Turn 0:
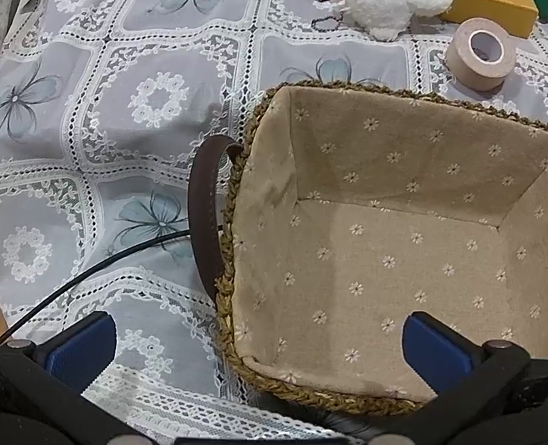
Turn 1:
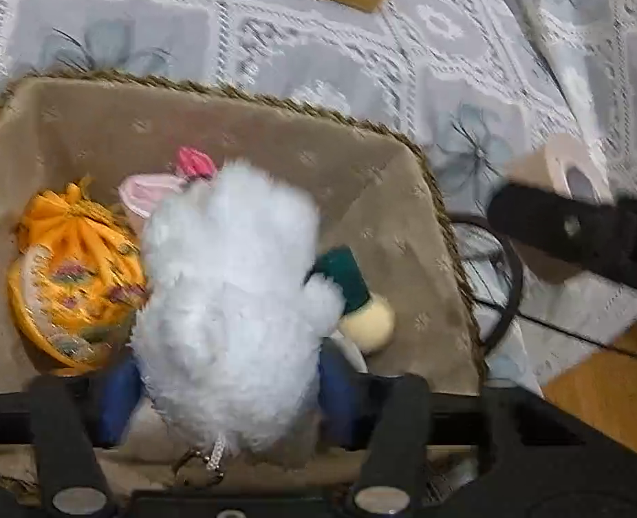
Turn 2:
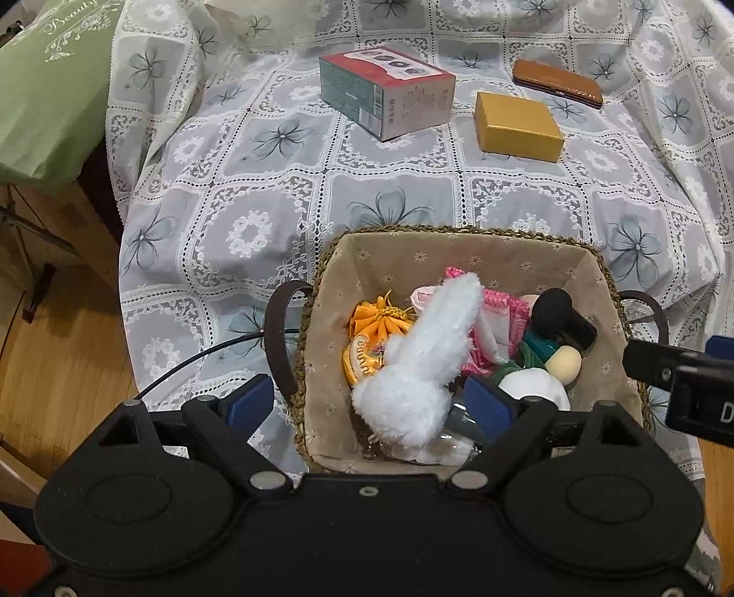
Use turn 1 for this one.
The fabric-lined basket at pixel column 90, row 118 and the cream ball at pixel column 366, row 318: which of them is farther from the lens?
cream ball

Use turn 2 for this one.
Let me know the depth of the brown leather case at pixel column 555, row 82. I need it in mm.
385

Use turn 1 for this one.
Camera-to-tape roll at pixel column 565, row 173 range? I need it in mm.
154

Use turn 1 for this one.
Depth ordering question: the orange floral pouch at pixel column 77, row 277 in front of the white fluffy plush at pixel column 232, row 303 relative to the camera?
Nope.

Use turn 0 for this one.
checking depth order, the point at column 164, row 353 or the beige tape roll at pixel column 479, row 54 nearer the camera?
point at column 164, row 353

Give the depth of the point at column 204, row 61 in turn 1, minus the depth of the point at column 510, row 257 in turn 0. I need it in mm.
-49

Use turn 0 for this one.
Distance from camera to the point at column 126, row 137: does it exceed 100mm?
Yep.

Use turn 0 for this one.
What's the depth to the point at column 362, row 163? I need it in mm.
284

